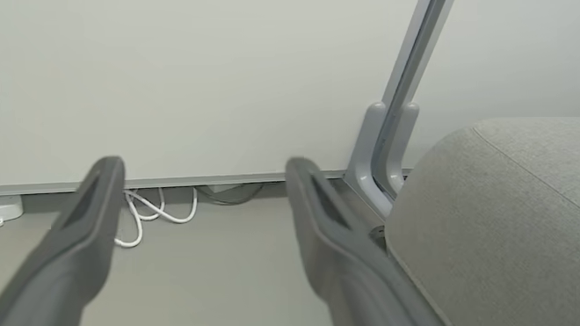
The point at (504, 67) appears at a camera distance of 94.9 centimeters.
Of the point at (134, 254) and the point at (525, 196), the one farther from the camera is the point at (134, 254).
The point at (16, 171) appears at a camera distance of 65.5 centimeters.
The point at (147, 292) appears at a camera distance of 66.1 centimeters.
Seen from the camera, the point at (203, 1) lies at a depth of 62.4 centimeters.
